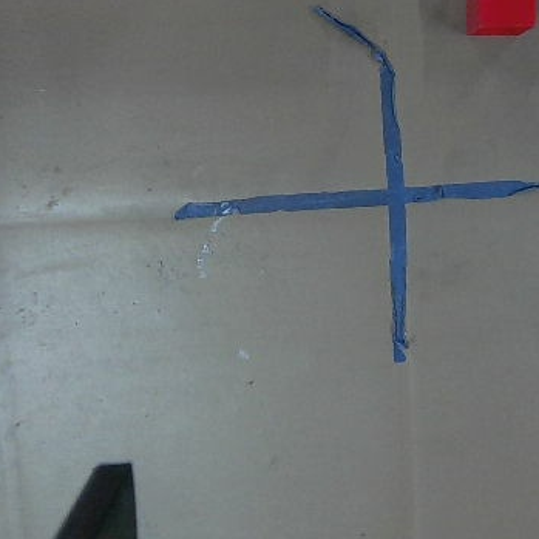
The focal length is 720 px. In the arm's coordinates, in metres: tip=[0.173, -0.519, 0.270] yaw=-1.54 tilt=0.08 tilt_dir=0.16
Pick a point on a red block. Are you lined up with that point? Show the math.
Red block: pixel (501, 0)
Where the gripper would land: (323, 297)
Offset right in the picture: about 0.098 m
Offset up in the picture: about 0.164 m
Picture right, in the arm's axes = (cos(yaw), sin(yaw)) = (cos(-1.54), sin(-1.54)) = (0.031, -1.000)
Picture up, in the arm's axes = (-sin(yaw), cos(yaw)) = (1.000, 0.031)
Move = offset right * picture right + offset up * picture up = 0.098 * (0.031, -1.000) + 0.164 * (1.000, 0.031) = (0.167, -0.093) m
Goal = tip + move = (0.173, -0.519) + (0.167, -0.093) = (0.340, -0.612) m
Distance to move = sqrt(0.167^2 + (-0.093)^2) = 0.191 m
Lined up (within 0.02 m)? 0.191 >= 0.02, so no
